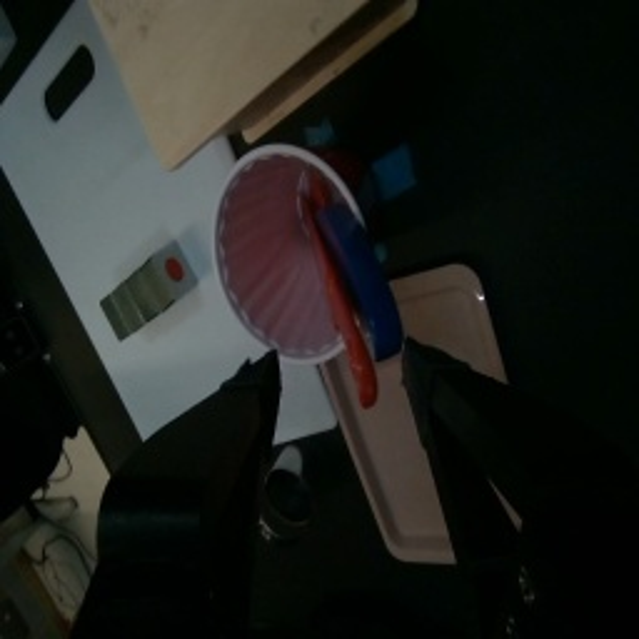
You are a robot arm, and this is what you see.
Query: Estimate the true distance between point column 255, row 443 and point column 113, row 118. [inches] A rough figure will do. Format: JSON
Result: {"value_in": 13}
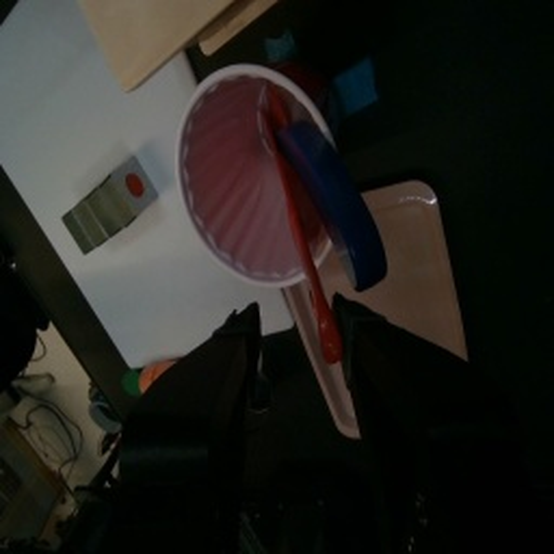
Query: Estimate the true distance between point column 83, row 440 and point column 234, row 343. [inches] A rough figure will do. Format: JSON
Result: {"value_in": 112}
